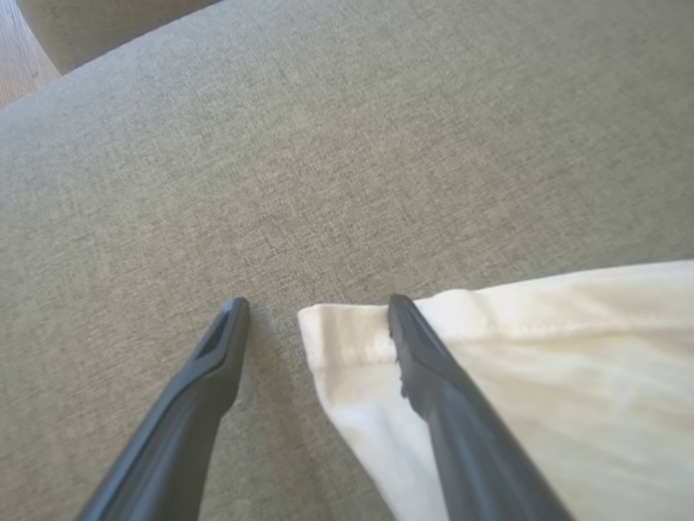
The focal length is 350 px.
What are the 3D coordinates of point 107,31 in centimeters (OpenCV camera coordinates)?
(-16.8, -16.2, 23.6)

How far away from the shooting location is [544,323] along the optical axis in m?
0.097

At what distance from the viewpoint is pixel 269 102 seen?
0.118 meters

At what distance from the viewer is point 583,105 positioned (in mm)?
116

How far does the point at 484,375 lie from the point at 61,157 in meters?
0.158

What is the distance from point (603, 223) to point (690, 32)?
8.6 cm

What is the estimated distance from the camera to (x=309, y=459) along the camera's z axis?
0.091 m

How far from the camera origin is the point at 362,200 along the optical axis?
0.107 meters

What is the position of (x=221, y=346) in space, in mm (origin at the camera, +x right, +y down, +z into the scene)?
(-30, 21, 81)

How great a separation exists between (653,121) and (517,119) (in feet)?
0.141

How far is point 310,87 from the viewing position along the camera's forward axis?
0.119 m

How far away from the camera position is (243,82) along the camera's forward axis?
12.2 cm

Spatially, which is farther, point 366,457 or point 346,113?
point 346,113

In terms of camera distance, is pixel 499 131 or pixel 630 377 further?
pixel 499 131

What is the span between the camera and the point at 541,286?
0.100m

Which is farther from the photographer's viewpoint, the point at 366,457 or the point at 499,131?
the point at 499,131

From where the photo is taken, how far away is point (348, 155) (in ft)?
0.366

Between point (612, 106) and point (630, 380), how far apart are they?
8.3 centimetres

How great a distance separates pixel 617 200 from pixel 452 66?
64 millimetres

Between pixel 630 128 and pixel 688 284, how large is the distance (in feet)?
0.163

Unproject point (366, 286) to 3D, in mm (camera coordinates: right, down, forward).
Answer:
(5, 7, 101)
